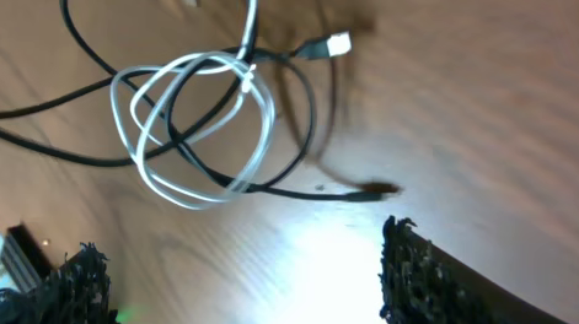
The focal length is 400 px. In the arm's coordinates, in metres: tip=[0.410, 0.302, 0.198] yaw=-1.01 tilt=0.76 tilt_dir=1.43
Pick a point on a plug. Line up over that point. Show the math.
Plug: at (330, 46)
Spot straight below the gripper: (416, 190)
Error right in the picture ≈ -0.051 m
Error up in the picture ≈ 0.098 m
Picture right, in the arm's axes = (cos(yaw), sin(yaw)) = (cos(-1.01), sin(-1.01)) = (0.532, -0.847)
Picture up, in the arm's axes = (-sin(yaw), cos(yaw)) = (0.847, 0.532)
Move = error right × picture right + error up × picture up = -0.051 × (0.532, -0.847) + 0.098 × (0.847, 0.532) = (0.056, 0.095) m
Goal = tip + move = (0.410, 0.302) + (0.056, 0.095) = (0.466, 0.397) m
Distance to move = √(0.056² + 0.095²) = 0.110 m
Lined up before moving (within 0.02 m)? 0.110 ≥ 0.02, so no
